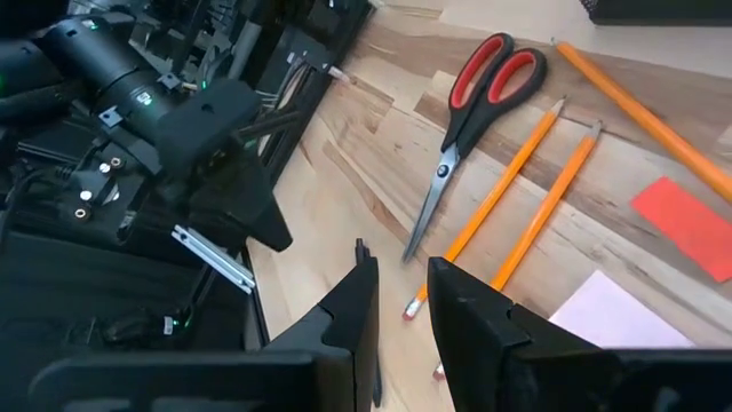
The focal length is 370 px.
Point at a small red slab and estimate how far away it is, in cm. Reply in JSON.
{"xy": [686, 223], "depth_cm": 16.8}
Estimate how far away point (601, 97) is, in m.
0.221
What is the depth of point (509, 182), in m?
0.252
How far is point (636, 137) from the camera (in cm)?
19.9
